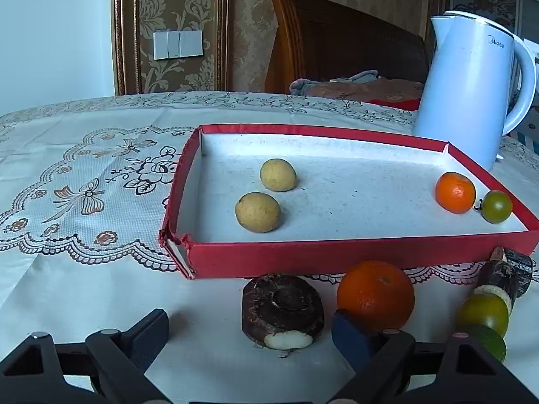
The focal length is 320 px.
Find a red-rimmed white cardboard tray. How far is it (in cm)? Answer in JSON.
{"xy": [361, 201], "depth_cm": 27.0}
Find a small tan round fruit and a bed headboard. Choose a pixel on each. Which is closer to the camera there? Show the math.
Small tan round fruit: pixel (257, 211), depth ≈ 21.4 cm
Bed headboard: pixel (323, 40), depth ≈ 116.5 cm
Comparison: 21.4 < 116.5
Answer: small tan round fruit
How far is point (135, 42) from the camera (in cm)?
75.0
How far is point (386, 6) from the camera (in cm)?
152.2
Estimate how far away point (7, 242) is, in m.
0.21
